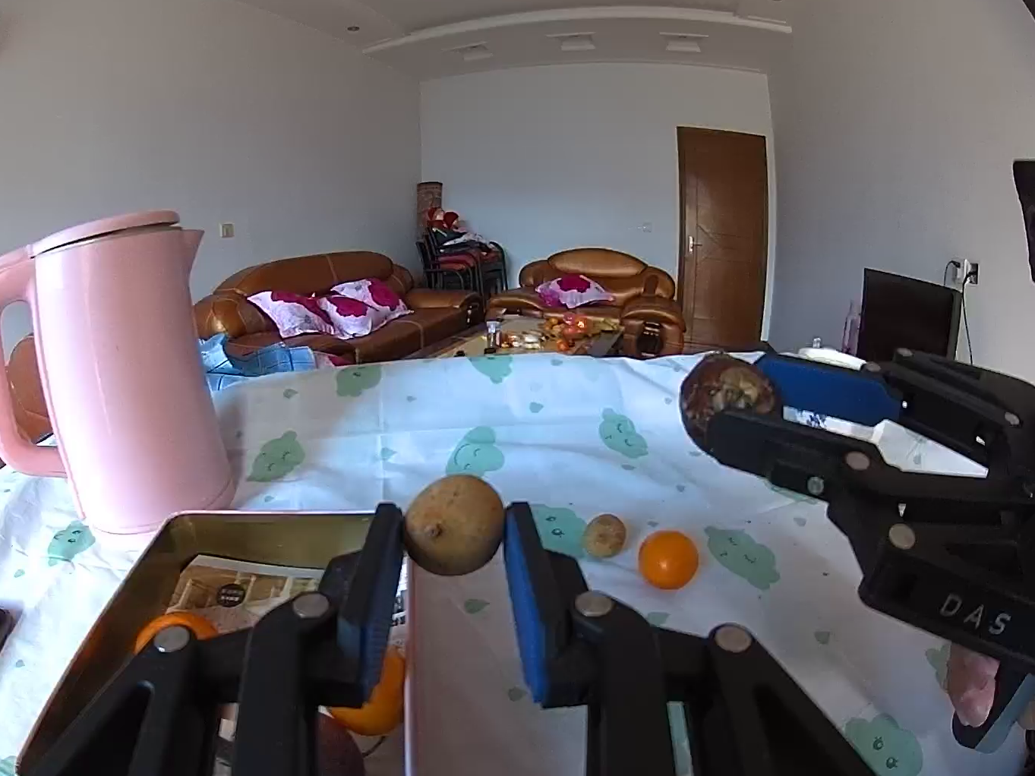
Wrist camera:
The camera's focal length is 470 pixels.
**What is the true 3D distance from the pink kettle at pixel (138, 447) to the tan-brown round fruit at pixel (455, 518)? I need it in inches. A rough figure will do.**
10 in.

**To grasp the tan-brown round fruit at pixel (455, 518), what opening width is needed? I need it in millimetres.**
24 mm.

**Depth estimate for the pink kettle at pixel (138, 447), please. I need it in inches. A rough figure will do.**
10 in.

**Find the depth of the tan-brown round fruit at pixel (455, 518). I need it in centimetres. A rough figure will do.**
11 cm.

